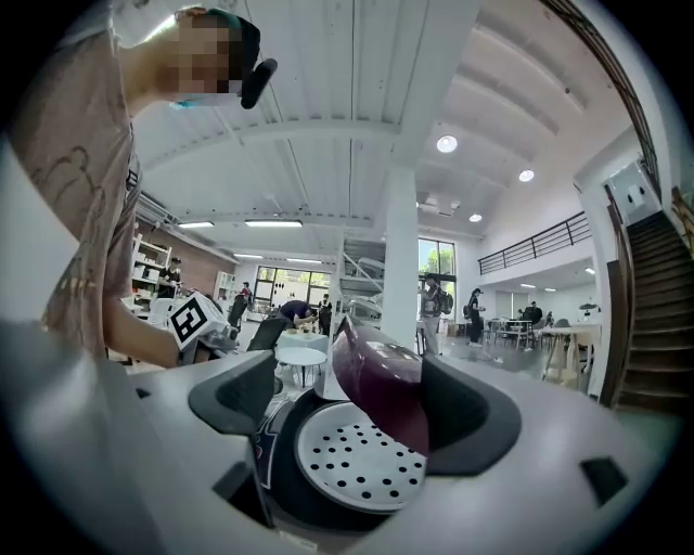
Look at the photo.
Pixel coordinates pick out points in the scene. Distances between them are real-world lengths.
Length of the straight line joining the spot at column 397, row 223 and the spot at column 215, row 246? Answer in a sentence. As the crow flies, the spot at column 397, row 223 to the spot at column 215, row 246 is 634.3 cm.
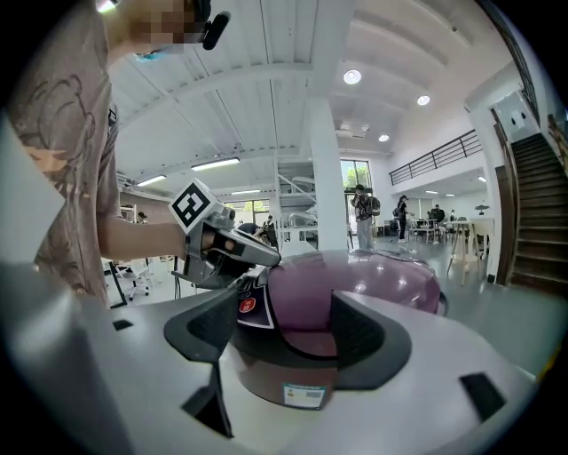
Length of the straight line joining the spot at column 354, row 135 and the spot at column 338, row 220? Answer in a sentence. As the crow flies, the spot at column 354, row 135 to the spot at column 338, row 220 is 619.4 cm.
